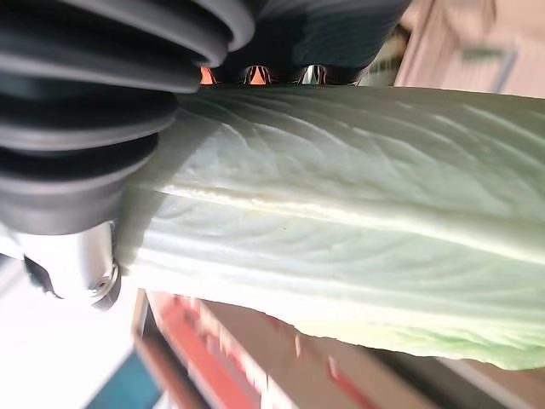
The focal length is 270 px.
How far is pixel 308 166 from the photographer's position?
7.6cm

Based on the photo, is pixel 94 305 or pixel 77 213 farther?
pixel 94 305

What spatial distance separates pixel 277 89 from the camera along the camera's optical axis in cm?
8.9

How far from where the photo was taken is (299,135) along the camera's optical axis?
3.09 inches

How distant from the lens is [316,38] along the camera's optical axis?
0.248 ft

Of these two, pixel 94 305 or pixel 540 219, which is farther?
pixel 94 305

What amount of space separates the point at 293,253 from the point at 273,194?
0.069ft

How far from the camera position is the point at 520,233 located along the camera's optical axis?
0.234 ft

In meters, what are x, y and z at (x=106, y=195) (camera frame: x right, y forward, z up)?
(-0.036, 0.064, 0.005)

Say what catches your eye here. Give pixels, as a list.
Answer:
- cabbage (341, 246)

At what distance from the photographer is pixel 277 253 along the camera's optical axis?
3.35 inches

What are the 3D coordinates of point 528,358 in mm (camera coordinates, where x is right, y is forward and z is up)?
(95, 93, -50)

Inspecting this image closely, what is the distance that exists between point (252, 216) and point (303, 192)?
0.054ft

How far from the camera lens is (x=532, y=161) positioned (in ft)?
0.231

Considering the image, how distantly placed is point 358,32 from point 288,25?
1.9 cm

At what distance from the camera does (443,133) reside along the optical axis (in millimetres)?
75

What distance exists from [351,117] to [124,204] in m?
0.073
